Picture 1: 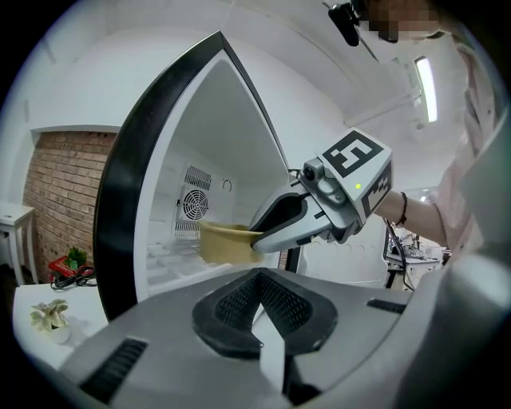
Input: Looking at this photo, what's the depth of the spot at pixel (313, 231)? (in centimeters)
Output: 12.4
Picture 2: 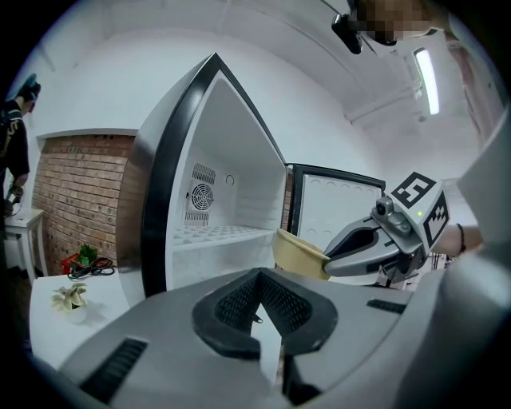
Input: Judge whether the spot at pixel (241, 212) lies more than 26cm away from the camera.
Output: yes
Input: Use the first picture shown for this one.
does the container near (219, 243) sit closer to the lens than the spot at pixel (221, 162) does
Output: yes
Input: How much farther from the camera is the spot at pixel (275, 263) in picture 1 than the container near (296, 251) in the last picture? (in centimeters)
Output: 19.8
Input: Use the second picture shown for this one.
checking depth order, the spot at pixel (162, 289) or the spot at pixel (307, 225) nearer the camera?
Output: spot at pixel (162, 289)
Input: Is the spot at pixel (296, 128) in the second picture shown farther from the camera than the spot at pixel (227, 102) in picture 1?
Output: yes
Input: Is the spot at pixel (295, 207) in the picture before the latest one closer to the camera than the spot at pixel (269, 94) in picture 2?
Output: yes
